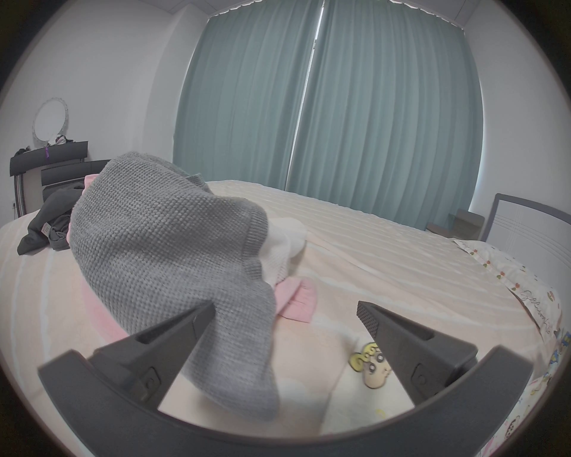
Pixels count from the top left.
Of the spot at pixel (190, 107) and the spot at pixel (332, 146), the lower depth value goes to the spot at pixel (332, 146).
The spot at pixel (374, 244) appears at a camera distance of 0.38 m.
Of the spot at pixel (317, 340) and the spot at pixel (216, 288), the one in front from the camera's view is the spot at pixel (216, 288).
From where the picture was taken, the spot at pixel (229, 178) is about 1.49 m away.
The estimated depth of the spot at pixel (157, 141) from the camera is 1.40 m.
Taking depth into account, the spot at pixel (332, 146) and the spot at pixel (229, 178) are 1.02 m apart.
